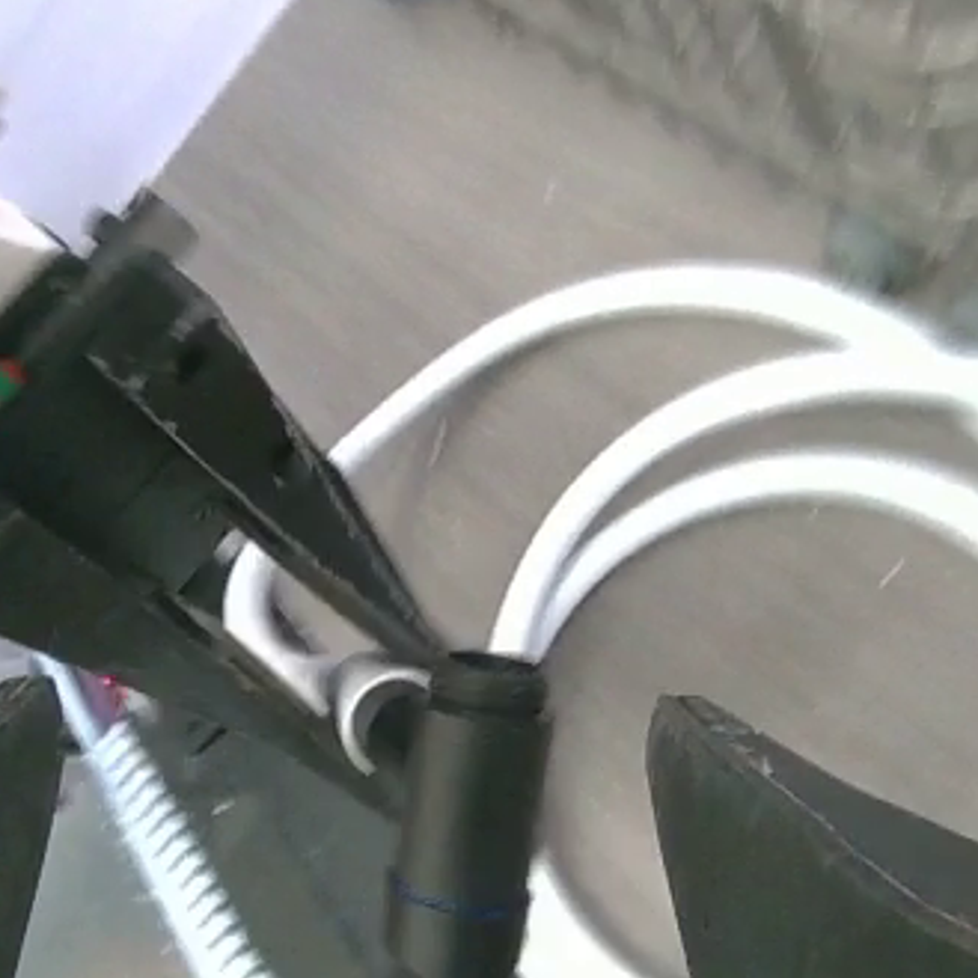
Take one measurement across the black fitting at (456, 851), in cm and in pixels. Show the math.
Actual size: about 2.2 cm
Opposite edges: (398, 844), (531, 861)
Size in the image = sqrt((531 - 398)^2 + (861 - 844)^2) = 134 px
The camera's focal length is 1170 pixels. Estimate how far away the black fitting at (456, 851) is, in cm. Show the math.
Depth = focal length * actual size / size in the image = 1170 * 2.2 / 134 = 19.2 cm
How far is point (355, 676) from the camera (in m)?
0.246
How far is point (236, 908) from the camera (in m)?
0.485
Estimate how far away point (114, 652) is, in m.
0.215
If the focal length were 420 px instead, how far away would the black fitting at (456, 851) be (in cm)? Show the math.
Depth = focal length * actual size / size in the image = 420 * 2.2 / 134 = 6.9 cm
